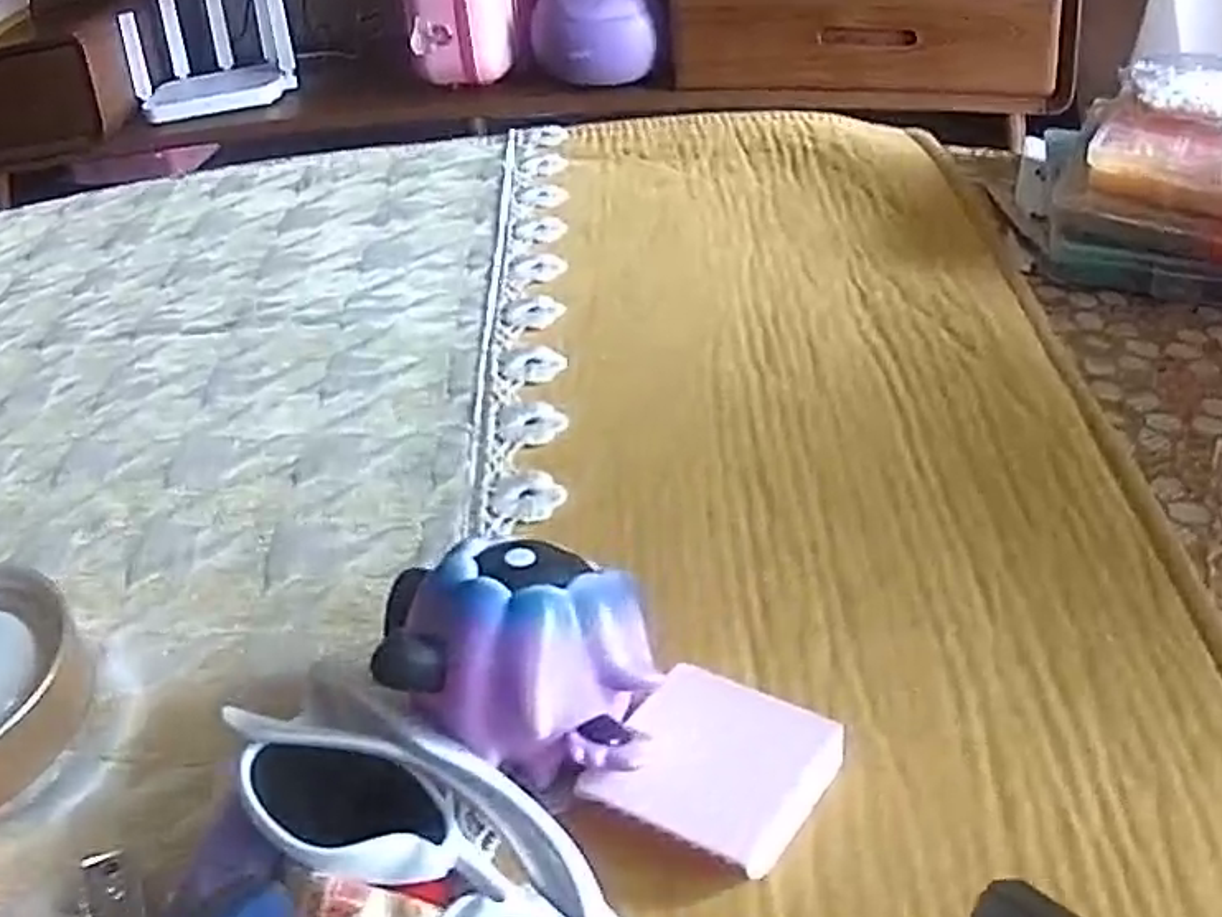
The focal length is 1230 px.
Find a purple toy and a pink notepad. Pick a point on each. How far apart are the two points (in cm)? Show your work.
Purple toy: at (520, 647), depth ≈ 23.0 cm
Pink notepad: at (731, 774), depth ≈ 24.4 cm
Difference across the image ≈ 4.8 cm
Depth difference = 24.4 - 23.0 = 1.4 cm
Distance = √(difference across the image² + depth difference²) = √(4.8² + 1.4²) = 5.0 cm
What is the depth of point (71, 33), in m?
1.481
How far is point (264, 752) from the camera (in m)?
0.239
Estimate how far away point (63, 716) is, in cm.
26.3
